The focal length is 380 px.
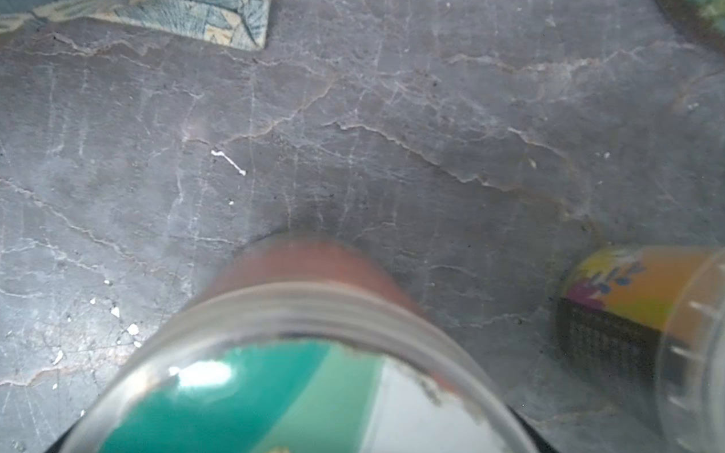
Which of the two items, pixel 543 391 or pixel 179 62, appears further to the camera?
pixel 543 391

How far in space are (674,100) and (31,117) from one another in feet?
0.813

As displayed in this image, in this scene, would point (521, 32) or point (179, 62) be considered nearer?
point (179, 62)

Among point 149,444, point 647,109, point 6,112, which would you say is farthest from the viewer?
point 647,109

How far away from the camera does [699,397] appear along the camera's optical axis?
3.99 inches

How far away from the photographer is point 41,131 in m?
0.127

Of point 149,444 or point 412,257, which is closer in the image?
point 149,444

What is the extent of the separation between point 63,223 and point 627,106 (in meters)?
0.221

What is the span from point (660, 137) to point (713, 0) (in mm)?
45

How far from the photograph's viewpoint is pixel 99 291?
0.134 metres

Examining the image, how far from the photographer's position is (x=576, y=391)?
0.538ft

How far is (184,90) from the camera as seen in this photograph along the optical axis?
0.444ft

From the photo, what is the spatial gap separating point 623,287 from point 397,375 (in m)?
0.103

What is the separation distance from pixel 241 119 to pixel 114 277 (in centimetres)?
7.5

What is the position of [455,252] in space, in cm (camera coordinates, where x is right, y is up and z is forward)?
(3.4, -0.9, 15.5)

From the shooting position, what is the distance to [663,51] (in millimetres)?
165

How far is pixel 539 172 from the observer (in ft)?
0.522

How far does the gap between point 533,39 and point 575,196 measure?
0.058m

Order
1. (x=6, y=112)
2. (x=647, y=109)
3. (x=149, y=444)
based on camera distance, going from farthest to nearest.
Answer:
(x=647, y=109), (x=6, y=112), (x=149, y=444)

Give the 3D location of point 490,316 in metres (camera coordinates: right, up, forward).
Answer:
(0.047, -0.031, 0.158)

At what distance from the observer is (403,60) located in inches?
5.86

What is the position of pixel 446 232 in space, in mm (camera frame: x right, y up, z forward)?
(31, -2, 154)

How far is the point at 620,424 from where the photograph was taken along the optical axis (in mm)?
167
